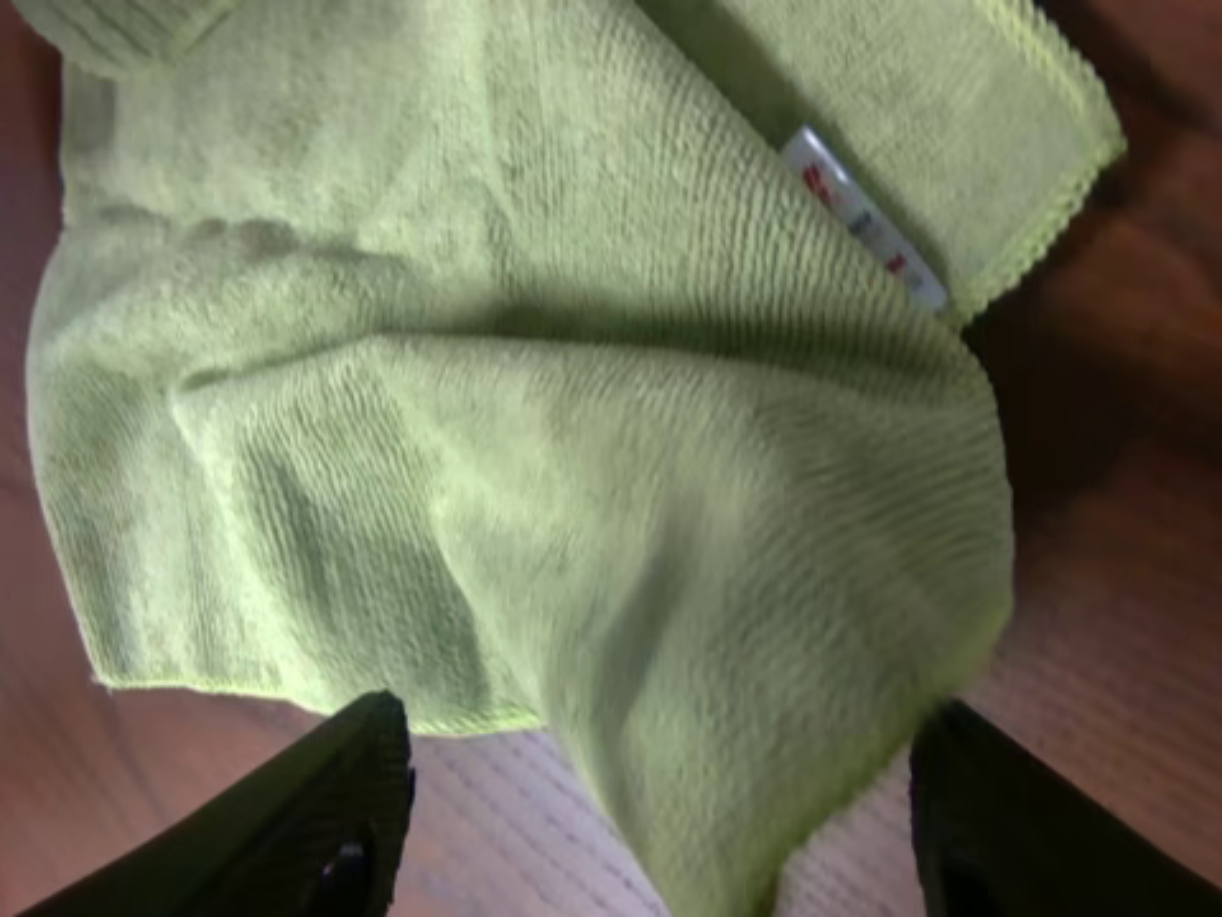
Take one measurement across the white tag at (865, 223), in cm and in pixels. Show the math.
Actual span ≈ 3.7 cm
Edges: (792, 137), (938, 308)
Span in the image = √((938 − 792)² + (308 − 137)²) = 225 px
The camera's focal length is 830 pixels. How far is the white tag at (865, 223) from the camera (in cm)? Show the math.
Distance from the camera = focal length × actual span / span in the image = 830 × 3.7 / 225 = 13.6 cm
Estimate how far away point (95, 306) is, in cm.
21.9
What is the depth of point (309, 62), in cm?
19.0
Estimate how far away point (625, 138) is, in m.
0.139
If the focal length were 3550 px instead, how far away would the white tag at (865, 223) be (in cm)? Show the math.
Distance from the camera = focal length × actual span / span in the image = 3550 × 3.7 / 225 = 58.4 cm
